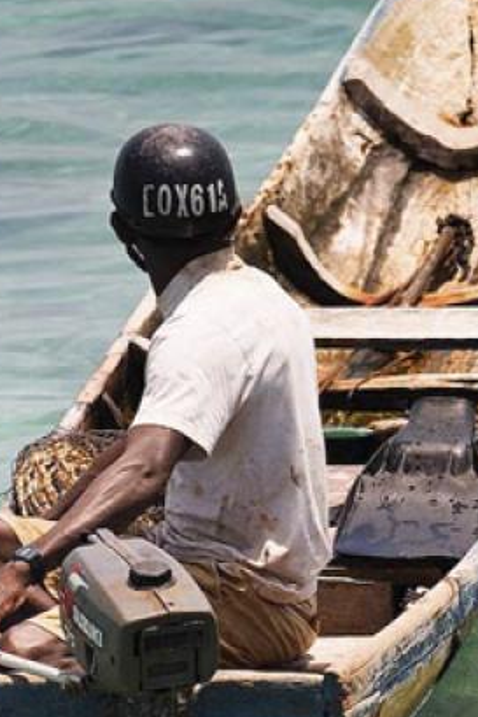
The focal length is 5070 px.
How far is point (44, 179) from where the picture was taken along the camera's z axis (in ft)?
86.6

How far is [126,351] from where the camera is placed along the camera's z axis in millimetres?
16268

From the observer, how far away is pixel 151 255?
11407mm

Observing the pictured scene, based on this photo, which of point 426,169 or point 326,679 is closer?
point 326,679

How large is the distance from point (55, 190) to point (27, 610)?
14.2m

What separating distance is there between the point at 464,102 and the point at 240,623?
11.3 meters

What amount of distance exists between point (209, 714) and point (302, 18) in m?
22.1

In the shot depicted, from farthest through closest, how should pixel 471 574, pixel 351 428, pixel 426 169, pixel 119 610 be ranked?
pixel 426 169, pixel 351 428, pixel 471 574, pixel 119 610

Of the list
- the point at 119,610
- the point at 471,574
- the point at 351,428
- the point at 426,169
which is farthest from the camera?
the point at 426,169

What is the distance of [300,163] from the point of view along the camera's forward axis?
20.8 m

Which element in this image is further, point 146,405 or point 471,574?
point 471,574

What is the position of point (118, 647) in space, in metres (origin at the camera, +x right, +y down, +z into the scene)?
(-0.25, 0.59, 10.41)

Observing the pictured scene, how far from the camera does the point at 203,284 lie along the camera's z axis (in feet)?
36.7

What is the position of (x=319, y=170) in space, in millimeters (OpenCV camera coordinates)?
(335, -780, 21105)

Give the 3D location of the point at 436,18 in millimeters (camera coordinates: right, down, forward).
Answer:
(911, -1563, 23317)

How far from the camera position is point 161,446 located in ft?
34.9

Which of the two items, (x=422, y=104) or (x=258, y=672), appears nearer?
(x=258, y=672)

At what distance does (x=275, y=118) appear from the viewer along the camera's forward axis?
28.7 m

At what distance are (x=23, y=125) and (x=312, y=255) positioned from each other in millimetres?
8744

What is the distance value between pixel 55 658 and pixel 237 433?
0.65m

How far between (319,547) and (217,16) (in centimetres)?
2165

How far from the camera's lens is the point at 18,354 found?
68.6 ft

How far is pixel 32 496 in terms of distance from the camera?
1397cm
